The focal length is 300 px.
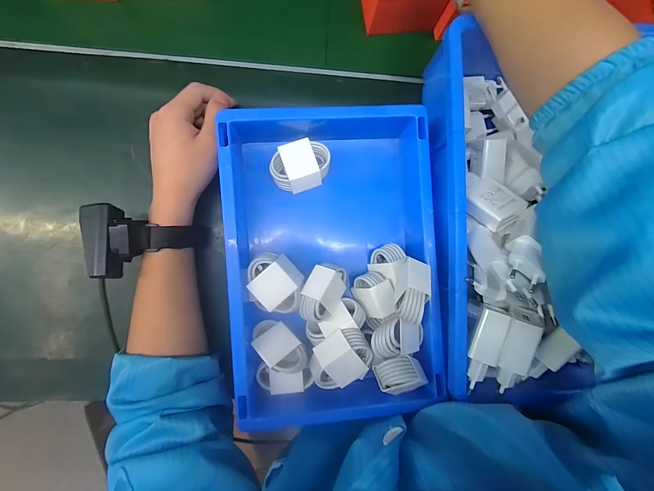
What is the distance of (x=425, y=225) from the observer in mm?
302

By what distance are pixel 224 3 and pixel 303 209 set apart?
0.969 feet

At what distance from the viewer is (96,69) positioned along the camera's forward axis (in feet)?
1.126

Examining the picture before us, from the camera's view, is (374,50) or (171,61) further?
(374,50)

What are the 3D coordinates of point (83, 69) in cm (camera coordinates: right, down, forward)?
(-27.8, -20.1, 34.0)

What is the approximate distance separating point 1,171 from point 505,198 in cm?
52.5

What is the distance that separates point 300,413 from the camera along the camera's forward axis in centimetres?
31.6

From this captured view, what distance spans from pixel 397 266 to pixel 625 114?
0.657ft

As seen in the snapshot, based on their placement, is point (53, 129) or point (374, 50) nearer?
point (53, 129)

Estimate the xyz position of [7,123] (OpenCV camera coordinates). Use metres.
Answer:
(-0.348, -0.132, 0.324)

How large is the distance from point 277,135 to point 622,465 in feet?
1.234

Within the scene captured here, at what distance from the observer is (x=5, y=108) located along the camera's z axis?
32.7 cm

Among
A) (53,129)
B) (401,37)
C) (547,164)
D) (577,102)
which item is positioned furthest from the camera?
(401,37)

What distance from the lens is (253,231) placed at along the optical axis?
1.106ft

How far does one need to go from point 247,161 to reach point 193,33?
234 millimetres

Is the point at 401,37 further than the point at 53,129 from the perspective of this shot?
Yes

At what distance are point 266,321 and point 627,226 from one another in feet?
0.972

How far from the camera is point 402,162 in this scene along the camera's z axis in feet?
1.161

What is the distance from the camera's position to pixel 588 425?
22.0cm

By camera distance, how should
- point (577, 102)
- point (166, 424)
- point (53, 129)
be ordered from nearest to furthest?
point (577, 102)
point (166, 424)
point (53, 129)

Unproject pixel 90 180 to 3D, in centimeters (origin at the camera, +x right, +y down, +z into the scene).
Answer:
(-26.7, -7.3, 33.6)

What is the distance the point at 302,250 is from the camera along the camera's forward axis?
1.122ft

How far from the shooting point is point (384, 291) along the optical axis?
315 millimetres
